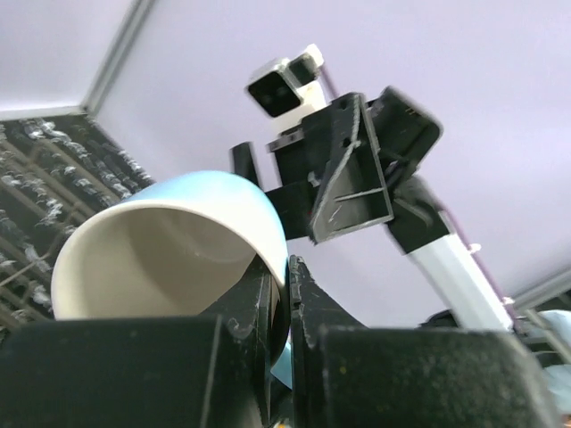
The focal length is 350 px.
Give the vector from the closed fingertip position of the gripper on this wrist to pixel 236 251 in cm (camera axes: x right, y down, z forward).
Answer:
(-2.8, 0.1, 6.2)

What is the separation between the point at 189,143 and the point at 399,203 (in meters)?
0.637

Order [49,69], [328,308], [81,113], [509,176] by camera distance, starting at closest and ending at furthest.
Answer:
[328,308] < [509,176] < [49,69] < [81,113]

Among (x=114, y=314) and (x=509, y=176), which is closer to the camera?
(x=114, y=314)

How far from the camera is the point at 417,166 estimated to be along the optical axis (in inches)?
13.97

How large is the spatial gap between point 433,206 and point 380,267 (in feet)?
1.538

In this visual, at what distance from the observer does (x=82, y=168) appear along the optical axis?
0.738m

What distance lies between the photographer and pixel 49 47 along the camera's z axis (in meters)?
0.682

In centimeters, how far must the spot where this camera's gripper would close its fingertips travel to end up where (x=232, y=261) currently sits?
7.1

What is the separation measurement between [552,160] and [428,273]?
0.425m

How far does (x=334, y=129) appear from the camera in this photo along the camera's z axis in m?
0.269

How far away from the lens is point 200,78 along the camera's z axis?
791 mm

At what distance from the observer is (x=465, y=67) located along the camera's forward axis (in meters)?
0.623

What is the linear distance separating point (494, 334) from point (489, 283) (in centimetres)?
45.8

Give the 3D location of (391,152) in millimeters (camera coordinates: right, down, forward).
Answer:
(104, -65, 344)

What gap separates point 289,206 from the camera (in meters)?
0.322

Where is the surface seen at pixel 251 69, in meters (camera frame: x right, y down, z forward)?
(-0.077, -0.318, 0.747)

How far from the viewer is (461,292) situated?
411 mm

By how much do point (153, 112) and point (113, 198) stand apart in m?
0.252

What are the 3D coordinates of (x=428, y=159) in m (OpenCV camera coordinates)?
(0.286, -0.117, 0.698)

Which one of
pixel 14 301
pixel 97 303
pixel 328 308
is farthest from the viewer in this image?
pixel 14 301

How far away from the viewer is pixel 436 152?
68.9 cm

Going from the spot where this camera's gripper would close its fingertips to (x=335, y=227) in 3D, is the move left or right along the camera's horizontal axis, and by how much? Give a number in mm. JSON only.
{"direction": "right", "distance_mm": 35}

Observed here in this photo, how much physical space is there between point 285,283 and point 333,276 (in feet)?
2.504

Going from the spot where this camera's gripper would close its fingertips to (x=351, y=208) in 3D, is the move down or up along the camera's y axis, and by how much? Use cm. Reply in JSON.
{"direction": "up", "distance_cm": 2.6}

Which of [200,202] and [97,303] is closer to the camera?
[200,202]

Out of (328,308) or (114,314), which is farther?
(114,314)
